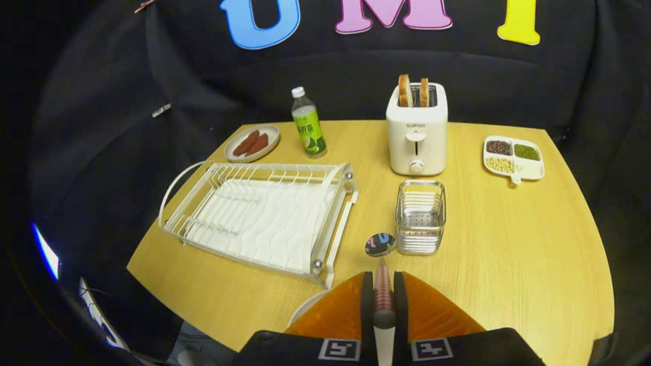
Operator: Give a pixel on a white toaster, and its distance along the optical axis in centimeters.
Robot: (x=417, y=128), 41.8cm
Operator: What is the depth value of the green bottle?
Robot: 57.2cm
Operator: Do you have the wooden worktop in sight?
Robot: yes
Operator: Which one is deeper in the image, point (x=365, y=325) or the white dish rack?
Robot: the white dish rack
